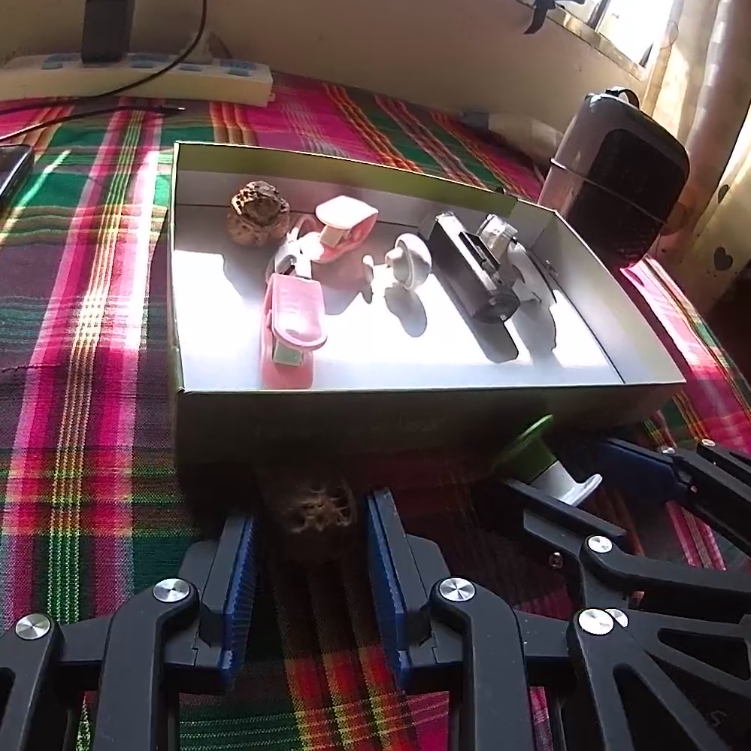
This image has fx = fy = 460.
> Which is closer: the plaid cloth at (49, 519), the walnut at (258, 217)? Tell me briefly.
Closer: the plaid cloth
